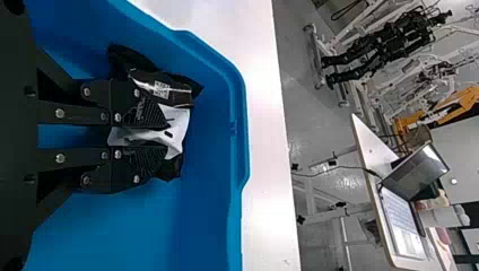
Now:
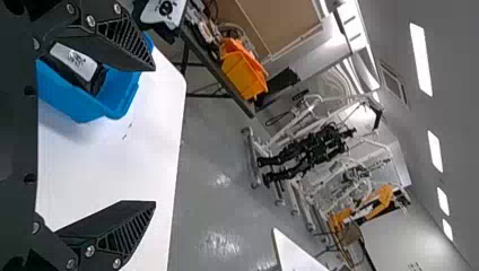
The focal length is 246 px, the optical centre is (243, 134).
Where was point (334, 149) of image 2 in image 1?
[416, 41]
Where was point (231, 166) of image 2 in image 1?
[294, 67]
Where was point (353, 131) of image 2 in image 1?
[446, 15]
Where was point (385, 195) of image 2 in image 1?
[470, 97]
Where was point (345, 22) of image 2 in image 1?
out of view
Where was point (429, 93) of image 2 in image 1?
out of view
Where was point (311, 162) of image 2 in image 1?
[383, 59]
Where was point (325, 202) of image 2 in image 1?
[392, 106]
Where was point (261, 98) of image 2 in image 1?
out of view
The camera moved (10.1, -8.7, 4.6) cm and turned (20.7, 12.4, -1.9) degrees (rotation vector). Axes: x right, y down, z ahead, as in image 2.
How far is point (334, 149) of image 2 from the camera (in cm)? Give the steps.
Same point in image 1: (416, 41)
Lens distortion: small
Without the rotation = (416, 41) rotated by (-20.7, -12.4, 1.9) degrees = (340, 143)
Parallax in x = 340 - 334 = 6 px, too small to triangulate
Estimated depth ≈ 316.8 cm
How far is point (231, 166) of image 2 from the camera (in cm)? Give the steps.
Same point in image 1: (294, 67)
Lens distortion: small
Without the rotation = (294, 67) rotated by (-20.7, -12.4, 1.9) degrees = (239, 159)
Parallax in x = 239 - 231 = 8 px, too small to triangulate
Estimated depth ≈ 279.9 cm
